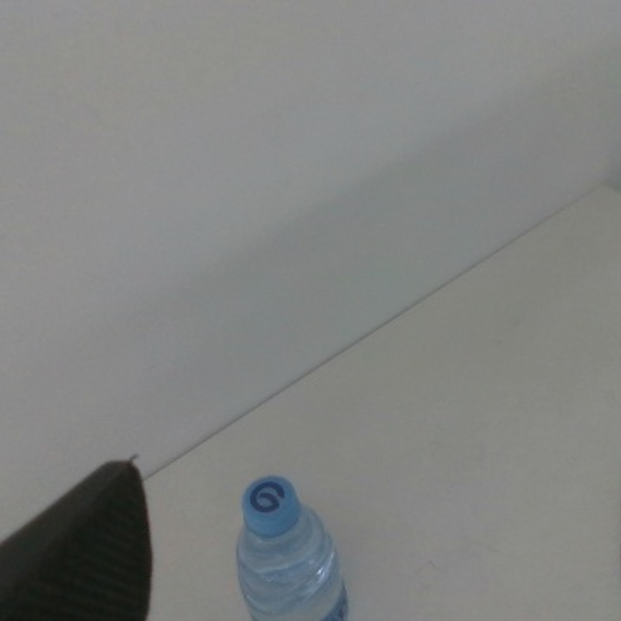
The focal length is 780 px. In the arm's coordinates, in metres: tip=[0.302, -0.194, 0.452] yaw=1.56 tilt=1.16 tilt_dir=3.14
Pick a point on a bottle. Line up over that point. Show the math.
Bottle: at (288, 568)
Going straight down, the gripper lands: below the picture
Offset right in the picture ≈ -0.059 m
Offset up in the picture ≈ 0.156 m
Picture right, in the arm's axes = (cos(yaw), sin(yaw)) = (cos(1.56), sin(1.56)) = (0.011, 1.000)
Picture up, in the arm's axes = (-sin(yaw), cos(yaw)) = (-1.000, 0.011)
Move = offset right · picture right + offset up · picture up = -0.059 · (0.011, 1.000) + 0.156 · (-1.000, 0.011) = (-0.157, -0.057) m
Goal = tip + move = (0.302, -0.194) + (-0.157, -0.057) = (0.145, -0.251) m
Length of the move = √((-0.157)² + (-0.057)²) = 0.167 m
Lined up to begin with (within 0.02 m)? 0.167 ≥ 0.02, so no
